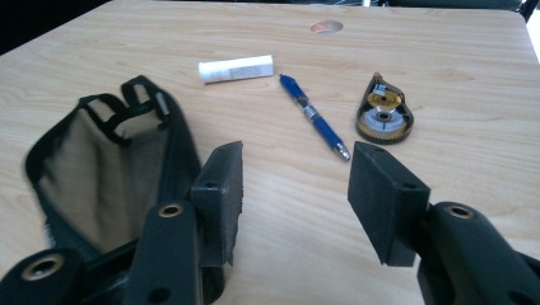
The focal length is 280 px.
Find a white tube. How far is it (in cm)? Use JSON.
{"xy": [234, 66], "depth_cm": 33.2}
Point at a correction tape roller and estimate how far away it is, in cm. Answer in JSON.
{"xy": [383, 117], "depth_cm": 25.2}
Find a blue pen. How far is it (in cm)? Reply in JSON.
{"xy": [315, 115], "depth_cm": 26.7}
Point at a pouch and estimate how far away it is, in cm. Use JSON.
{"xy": [108, 172], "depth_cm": 26.2}
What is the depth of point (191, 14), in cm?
53.2
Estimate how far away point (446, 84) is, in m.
0.292
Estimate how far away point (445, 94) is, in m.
0.281
